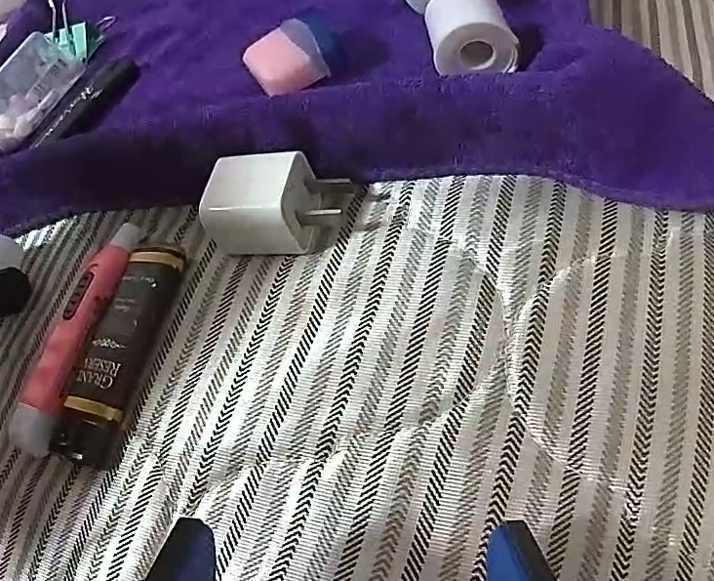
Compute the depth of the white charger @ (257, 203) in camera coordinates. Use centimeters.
Its depth is about 17.4 centimeters.

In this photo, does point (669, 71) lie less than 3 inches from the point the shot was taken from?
no

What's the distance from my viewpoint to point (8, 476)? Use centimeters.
Point (8, 476) sits about 17.6 centimeters away.

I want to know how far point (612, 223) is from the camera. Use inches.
Looks like 6.5 inches.

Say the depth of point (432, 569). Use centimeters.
Point (432, 569) sits about 12.8 centimeters away.

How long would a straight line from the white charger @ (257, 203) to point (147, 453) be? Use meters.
Around 0.081 meters.

